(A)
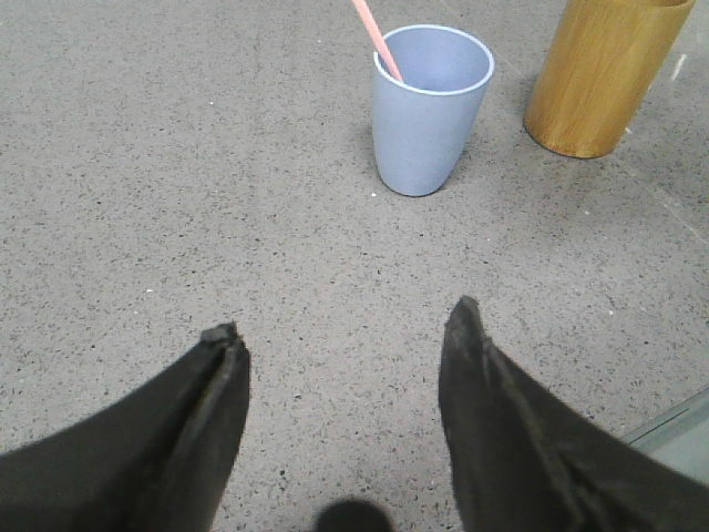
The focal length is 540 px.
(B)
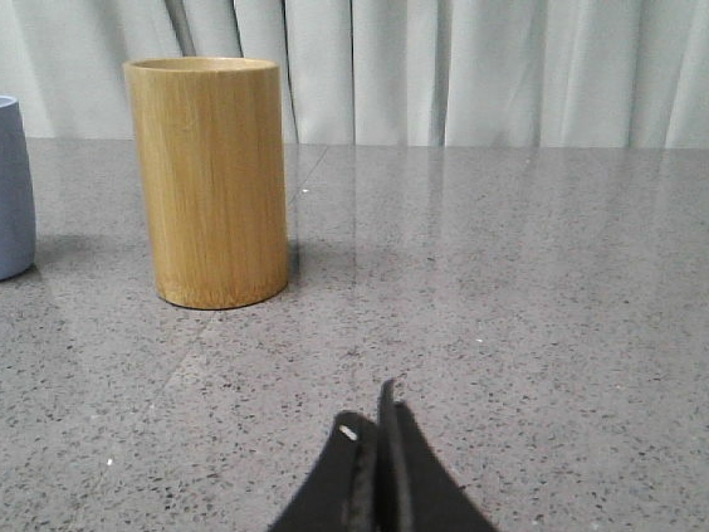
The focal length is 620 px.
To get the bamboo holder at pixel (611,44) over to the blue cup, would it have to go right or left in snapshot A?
left
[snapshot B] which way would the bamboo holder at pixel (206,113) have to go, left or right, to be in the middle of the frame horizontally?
right
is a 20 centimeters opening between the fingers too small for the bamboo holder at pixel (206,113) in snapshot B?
no
